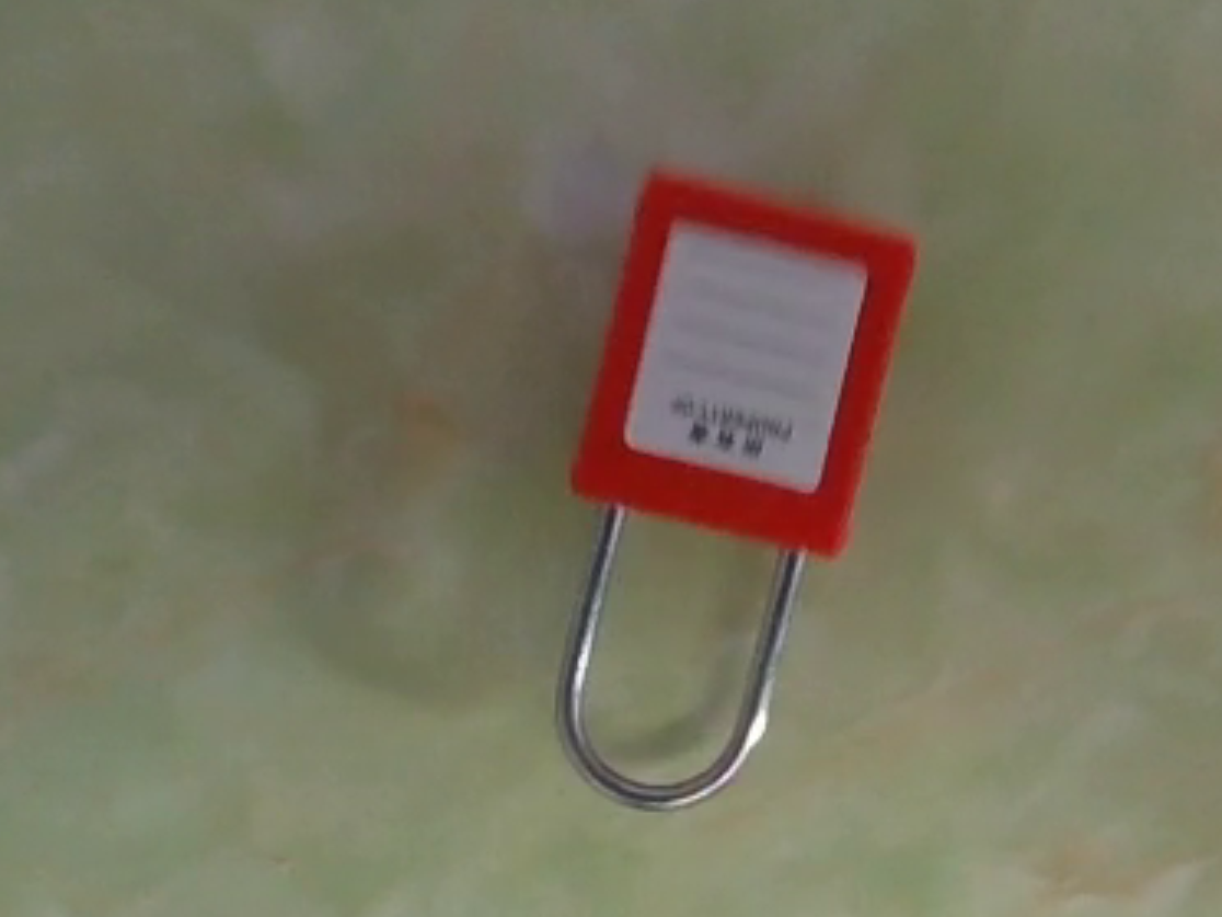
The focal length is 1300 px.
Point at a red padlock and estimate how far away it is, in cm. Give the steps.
Pixel: (760, 307)
Endpoints: (635, 806), (782, 206)
Size in pixels = √((782 − 635)² + (806 − 206)²) = 618 px
Physical size ≈ 8.9 cm
Depth = focal length × physical size ÷ size in pixels = 1300 × 8.9 ÷ 618 = 18.7 cm
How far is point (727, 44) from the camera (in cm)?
19.2
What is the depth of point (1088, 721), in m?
0.199
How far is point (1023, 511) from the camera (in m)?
0.197
